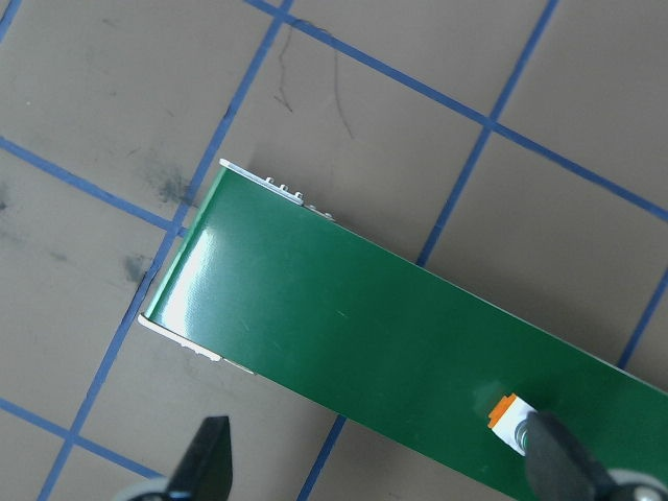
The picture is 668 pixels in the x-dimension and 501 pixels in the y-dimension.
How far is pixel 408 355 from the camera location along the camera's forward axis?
1.403 feet

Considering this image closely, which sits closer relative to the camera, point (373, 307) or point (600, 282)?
point (373, 307)

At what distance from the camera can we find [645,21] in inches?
19.74

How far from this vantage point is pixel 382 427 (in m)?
0.428

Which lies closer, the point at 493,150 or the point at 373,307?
the point at 373,307

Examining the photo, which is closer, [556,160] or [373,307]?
[373,307]

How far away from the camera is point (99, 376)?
492 millimetres

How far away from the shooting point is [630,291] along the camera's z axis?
0.509m

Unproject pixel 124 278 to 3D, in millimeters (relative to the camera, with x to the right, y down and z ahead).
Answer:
(-219, 31, 490)

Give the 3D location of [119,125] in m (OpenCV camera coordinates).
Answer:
(-0.222, -0.123, 0.486)

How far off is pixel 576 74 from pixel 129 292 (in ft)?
1.681

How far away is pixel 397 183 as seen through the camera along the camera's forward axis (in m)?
0.498

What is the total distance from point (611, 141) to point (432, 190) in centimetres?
19.5

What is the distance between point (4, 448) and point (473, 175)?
55.8cm

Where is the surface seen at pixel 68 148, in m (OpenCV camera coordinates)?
(-0.273, -0.100, 0.484)

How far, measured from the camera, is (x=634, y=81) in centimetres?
50.3

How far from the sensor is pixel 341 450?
503 mm

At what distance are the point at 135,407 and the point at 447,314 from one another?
0.329 m

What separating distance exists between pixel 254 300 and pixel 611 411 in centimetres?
33.7

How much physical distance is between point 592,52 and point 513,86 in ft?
0.300

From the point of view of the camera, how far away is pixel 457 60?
0.496 meters
